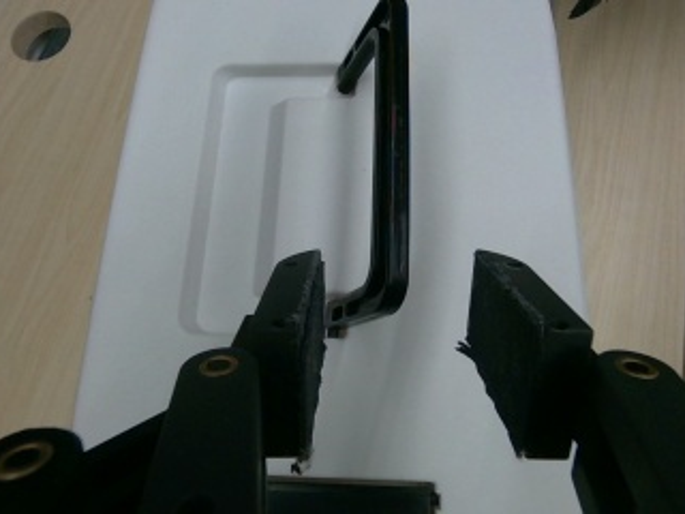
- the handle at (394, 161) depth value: 12.2 centimetres
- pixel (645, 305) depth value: 29.5 centimetres
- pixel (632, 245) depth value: 30.7 centimetres
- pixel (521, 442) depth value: 7.9 centimetres
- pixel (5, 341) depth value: 32.0 centimetres
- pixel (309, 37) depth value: 19.5 centimetres
